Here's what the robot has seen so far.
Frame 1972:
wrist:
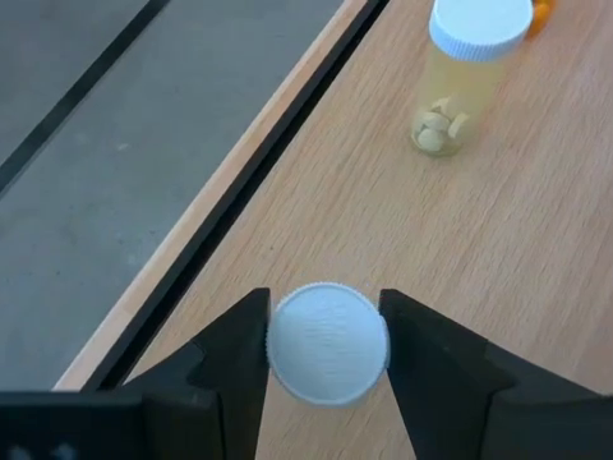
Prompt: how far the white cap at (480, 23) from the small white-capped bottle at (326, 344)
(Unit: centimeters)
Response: 9.5 cm

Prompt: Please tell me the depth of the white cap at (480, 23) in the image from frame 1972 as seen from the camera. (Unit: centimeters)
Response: 11.1 cm

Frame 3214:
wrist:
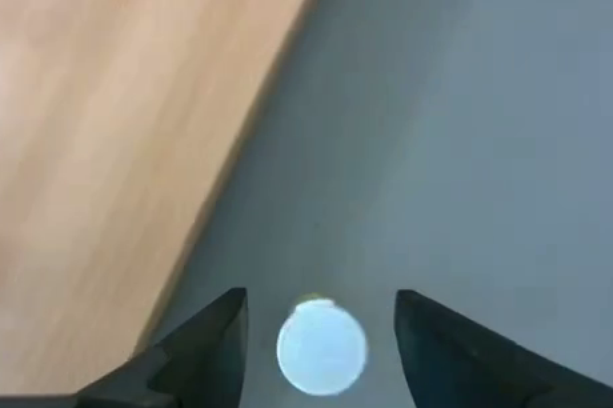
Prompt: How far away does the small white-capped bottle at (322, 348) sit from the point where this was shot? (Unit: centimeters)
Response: 11.5 cm

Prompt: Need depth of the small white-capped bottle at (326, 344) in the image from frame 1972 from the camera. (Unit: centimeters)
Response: 8.7 cm

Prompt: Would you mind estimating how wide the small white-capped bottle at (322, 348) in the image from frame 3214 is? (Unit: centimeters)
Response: 2.5 cm

